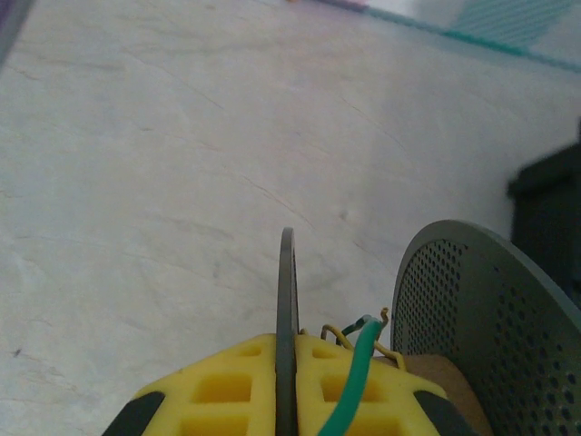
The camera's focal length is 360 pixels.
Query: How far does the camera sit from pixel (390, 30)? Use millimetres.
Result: Roughly 353 millimetres.
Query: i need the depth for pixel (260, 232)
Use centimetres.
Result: Approximately 29.2 centimetres.
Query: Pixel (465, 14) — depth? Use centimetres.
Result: 34.7 centimetres from the camera.
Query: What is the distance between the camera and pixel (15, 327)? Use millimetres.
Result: The depth is 260 millimetres.
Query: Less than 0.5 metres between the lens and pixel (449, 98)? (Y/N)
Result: Y
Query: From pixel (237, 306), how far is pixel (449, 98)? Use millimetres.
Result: About 272 millimetres apart.
